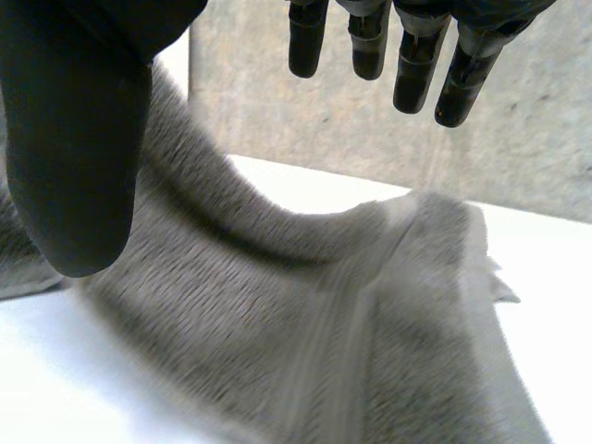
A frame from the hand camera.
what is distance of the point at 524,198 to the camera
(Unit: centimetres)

Roughly 55.7 centimeters

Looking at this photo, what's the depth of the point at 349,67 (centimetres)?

Roughly 65.5 centimeters

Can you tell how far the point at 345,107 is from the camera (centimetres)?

Roughly 67.6 centimeters

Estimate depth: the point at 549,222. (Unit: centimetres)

Roughly 51.2 centimeters

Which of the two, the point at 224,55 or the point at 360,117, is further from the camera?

The point at 224,55

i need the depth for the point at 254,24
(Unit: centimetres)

Roughly 73.8 centimeters

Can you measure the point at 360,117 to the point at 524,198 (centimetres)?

Roughly 30.1 centimeters

